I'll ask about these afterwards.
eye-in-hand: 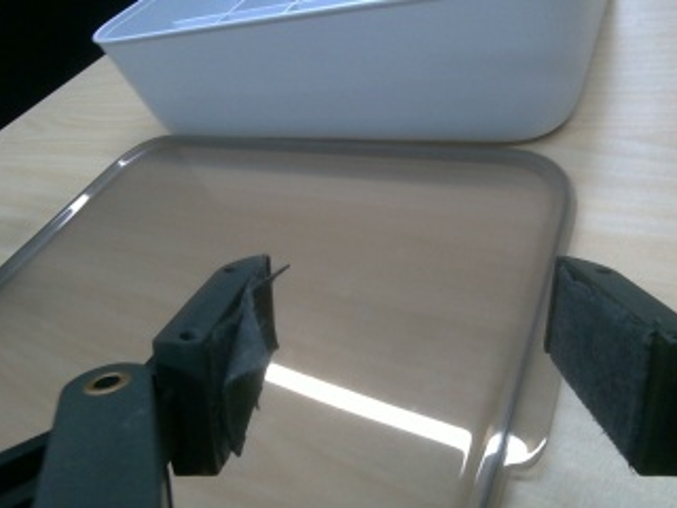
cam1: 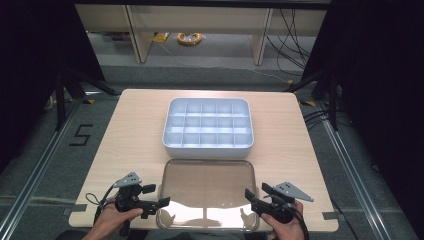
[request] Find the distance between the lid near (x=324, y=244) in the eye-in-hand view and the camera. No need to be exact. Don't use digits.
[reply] nine inches
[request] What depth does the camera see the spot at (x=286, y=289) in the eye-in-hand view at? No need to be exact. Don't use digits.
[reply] eight inches
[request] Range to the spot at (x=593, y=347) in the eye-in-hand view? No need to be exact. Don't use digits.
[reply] three inches
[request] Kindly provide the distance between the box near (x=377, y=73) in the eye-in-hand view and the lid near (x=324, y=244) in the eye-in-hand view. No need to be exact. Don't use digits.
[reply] three inches
